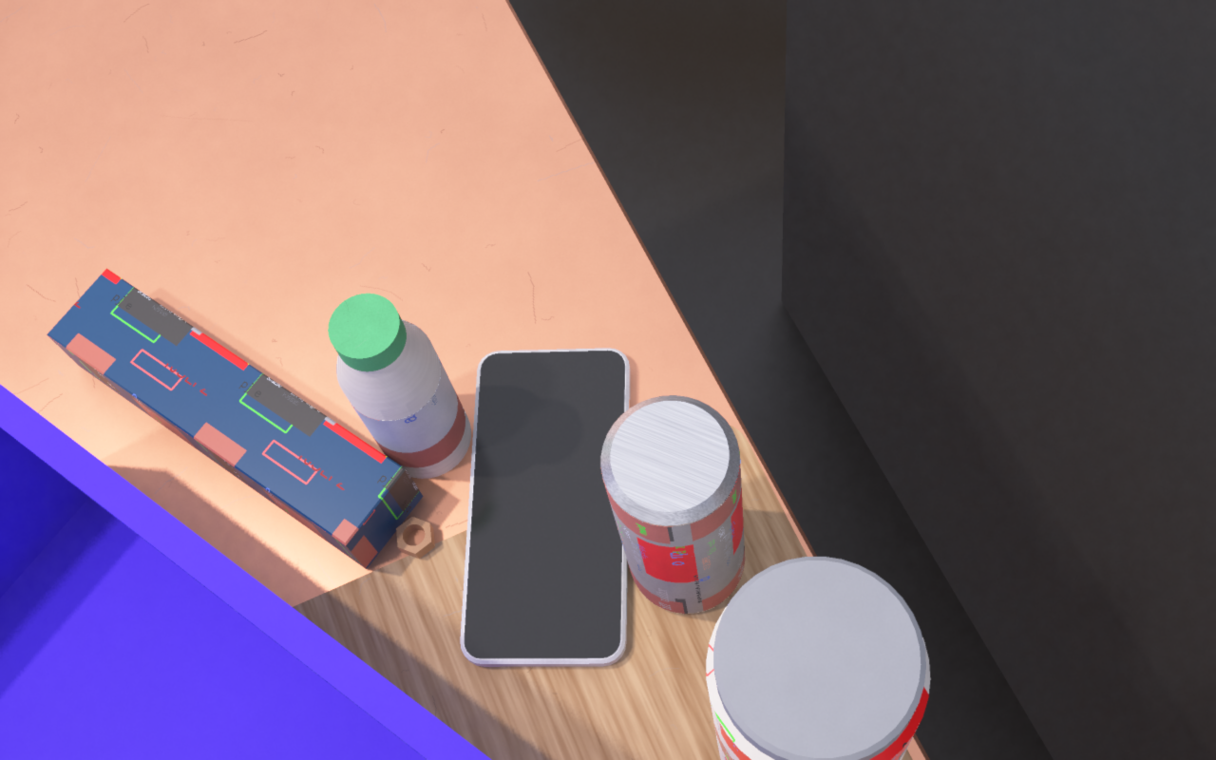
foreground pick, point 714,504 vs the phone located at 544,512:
point 714,504
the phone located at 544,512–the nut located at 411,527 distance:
6 cm
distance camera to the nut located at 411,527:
68 cm
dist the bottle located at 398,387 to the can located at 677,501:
14 cm
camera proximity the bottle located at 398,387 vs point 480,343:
the bottle located at 398,387
